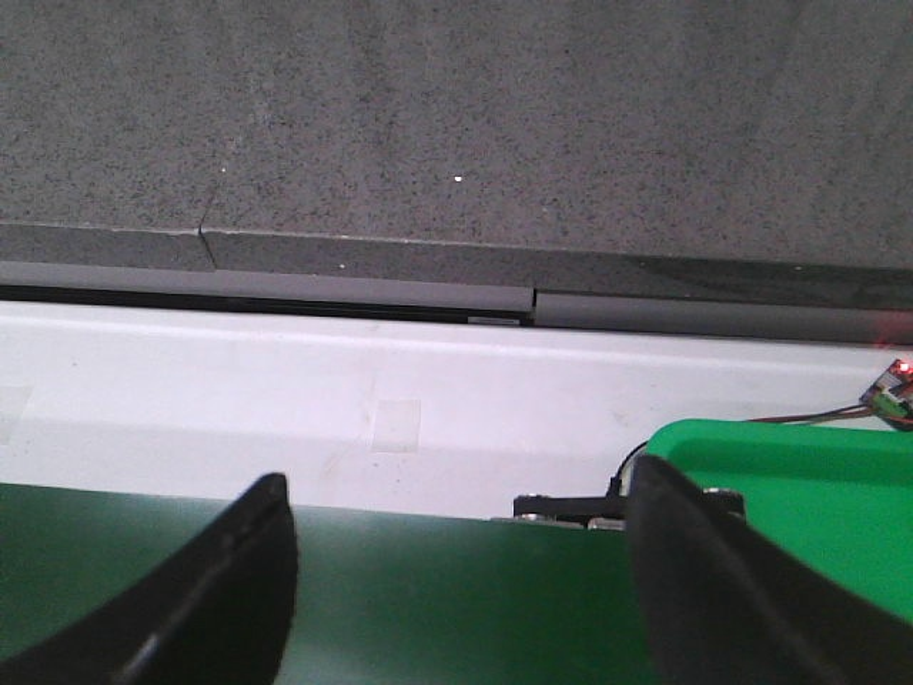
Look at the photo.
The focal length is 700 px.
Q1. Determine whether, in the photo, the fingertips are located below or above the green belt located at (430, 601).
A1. above

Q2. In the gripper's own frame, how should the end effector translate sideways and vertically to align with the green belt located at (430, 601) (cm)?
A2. 1.5 cm to the left and 17.6 cm down

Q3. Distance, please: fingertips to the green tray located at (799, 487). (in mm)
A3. 396 mm

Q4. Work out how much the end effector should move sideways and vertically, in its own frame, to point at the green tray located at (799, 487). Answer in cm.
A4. 21.2 cm to the right and 17.8 cm down

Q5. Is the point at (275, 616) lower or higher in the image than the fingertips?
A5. lower

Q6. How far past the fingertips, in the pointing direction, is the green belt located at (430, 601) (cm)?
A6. 17.8 cm

